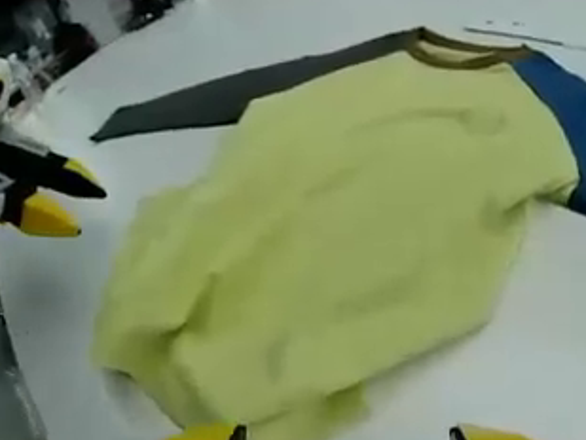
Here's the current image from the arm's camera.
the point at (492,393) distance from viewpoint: 0.14 metres
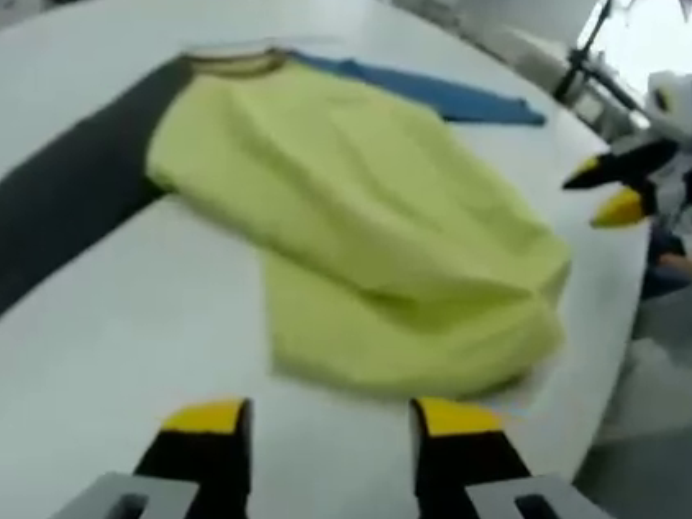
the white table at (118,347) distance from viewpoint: 0.14 metres
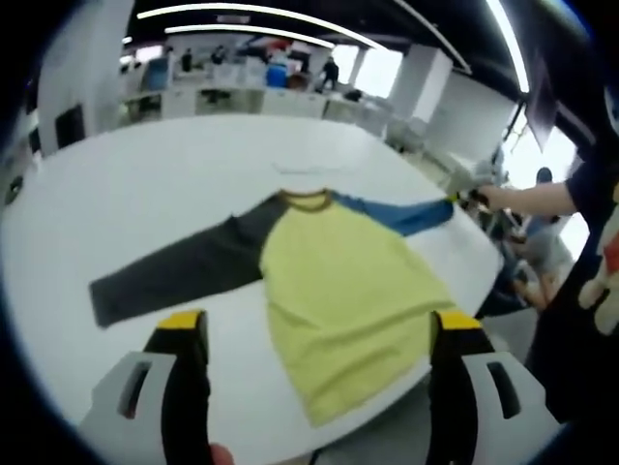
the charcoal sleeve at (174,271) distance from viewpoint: 0.26 metres
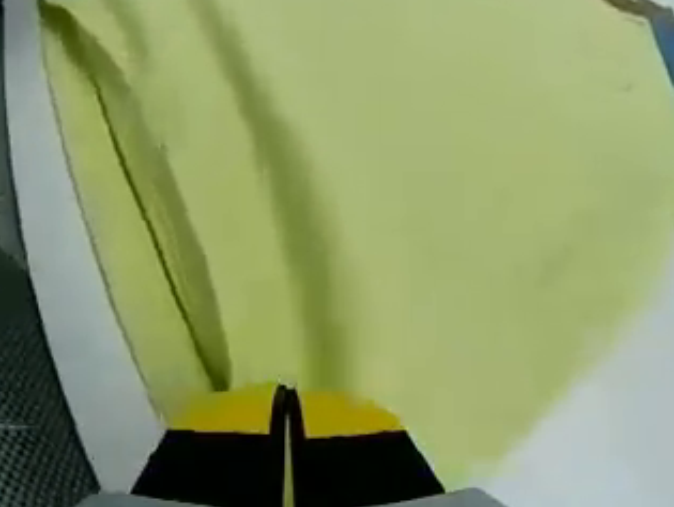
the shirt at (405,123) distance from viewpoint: 0.19 metres
